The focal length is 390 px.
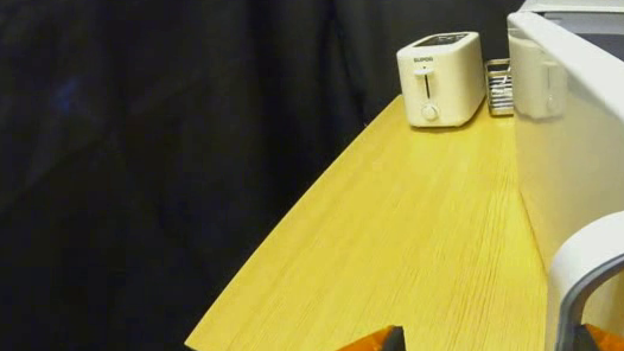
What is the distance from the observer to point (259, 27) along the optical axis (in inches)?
27.73

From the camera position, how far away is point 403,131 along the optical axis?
676 millimetres

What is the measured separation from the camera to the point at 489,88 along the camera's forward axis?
617mm

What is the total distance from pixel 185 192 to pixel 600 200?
23.11 inches

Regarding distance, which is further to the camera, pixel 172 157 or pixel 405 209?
pixel 172 157

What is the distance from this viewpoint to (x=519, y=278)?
11.81 inches

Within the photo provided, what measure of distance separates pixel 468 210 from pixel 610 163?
0.311 meters

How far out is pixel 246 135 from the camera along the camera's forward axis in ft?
2.266

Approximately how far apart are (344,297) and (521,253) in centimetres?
18.5

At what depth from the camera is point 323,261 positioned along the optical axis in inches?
16.49

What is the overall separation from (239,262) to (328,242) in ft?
0.988

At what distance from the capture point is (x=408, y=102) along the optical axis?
638 mm

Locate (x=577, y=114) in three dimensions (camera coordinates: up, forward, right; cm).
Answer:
(3.6, 15.4, 13.0)

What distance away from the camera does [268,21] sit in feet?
2.404

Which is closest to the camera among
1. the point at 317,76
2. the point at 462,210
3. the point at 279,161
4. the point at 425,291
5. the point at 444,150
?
the point at 425,291

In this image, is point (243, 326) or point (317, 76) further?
point (317, 76)

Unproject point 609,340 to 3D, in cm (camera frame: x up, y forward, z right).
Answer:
(-6.9, 8.9, 9.4)

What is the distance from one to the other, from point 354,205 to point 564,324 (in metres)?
0.399

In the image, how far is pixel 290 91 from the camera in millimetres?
832

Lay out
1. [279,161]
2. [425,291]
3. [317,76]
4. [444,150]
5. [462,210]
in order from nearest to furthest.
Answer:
[425,291]
[462,210]
[444,150]
[279,161]
[317,76]

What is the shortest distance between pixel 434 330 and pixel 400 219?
0.182 metres

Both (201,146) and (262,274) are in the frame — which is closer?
(262,274)

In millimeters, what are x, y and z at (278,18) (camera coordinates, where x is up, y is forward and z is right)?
(365, 756, -101)
